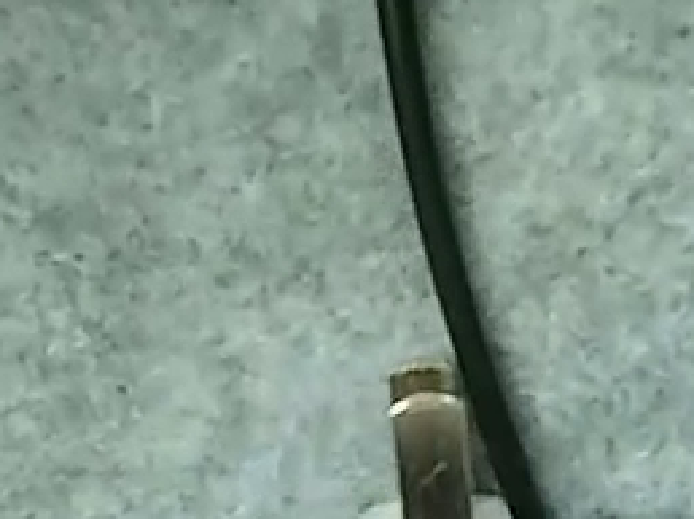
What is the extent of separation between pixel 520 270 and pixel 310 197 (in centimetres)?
2.0

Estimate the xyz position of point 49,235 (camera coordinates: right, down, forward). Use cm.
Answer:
(-2.6, -0.2, 11.2)

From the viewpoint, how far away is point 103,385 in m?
0.11

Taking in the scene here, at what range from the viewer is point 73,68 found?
0.11 metres

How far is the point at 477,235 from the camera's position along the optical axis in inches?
4.30

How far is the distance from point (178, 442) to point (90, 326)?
13mm

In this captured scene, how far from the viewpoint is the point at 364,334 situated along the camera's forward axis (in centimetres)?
11.2

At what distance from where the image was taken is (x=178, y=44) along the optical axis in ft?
0.35

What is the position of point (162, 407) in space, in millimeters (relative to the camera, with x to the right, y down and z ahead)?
(-17, 14, 114)

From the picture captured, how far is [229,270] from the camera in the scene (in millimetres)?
111

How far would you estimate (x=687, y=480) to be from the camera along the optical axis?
0.11 m

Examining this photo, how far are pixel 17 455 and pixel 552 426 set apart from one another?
0.05 m

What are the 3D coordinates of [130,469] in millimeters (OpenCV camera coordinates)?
(-20, 20, 115)

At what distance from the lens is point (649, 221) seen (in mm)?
107

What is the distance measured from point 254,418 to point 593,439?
3.2 centimetres

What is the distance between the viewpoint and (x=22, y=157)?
11.1cm
